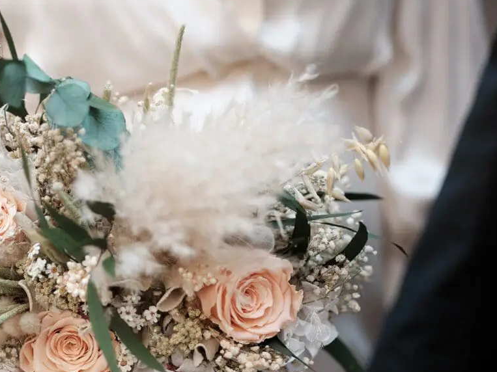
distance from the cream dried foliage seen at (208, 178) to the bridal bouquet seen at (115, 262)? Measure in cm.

6.6 cm

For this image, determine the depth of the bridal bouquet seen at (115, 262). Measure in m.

0.724 m

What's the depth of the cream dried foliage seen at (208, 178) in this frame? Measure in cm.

70.6 cm

